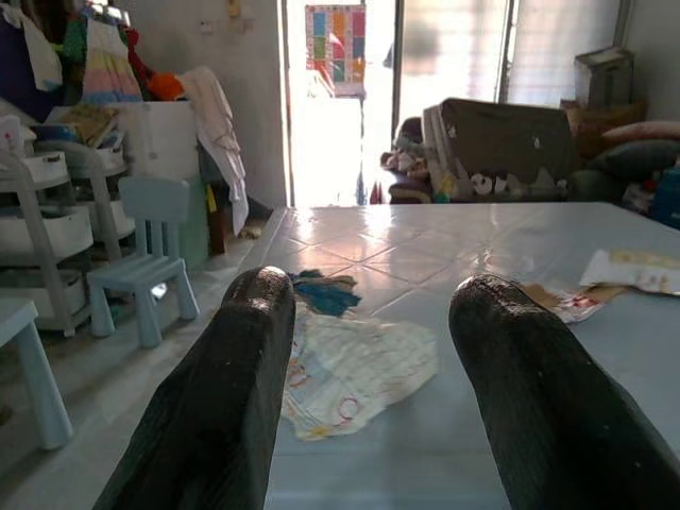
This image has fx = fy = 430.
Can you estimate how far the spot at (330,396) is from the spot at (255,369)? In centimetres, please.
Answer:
about 24.9 centimetres
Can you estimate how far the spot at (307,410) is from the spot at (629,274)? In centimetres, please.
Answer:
about 41.1 centimetres
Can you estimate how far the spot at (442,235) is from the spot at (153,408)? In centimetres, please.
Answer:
about 72.4 centimetres
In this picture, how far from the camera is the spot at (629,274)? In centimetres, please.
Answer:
about 48.7 centimetres
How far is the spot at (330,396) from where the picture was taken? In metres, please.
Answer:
about 0.300 metres
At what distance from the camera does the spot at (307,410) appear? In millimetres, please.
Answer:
about 289 millimetres
